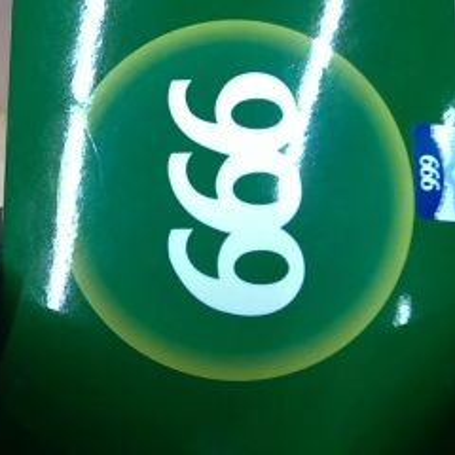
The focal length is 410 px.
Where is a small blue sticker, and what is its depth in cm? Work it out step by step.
Location: (444, 165)
Endpoints: (442, 126), (448, 221)
Span in pixels = sqrt((448 - 442)^2 + (221 - 126)^2) = 95 px
Actual span ≈ 1.7 cm
Depth = focal length * actual span / span in pixels = 410 * 1.7 / 95 = 7.3 cm
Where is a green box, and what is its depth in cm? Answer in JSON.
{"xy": [241, 311], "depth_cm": 7.2}
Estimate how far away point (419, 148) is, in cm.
7.4
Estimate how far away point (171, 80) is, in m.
0.075
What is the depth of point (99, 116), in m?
0.075
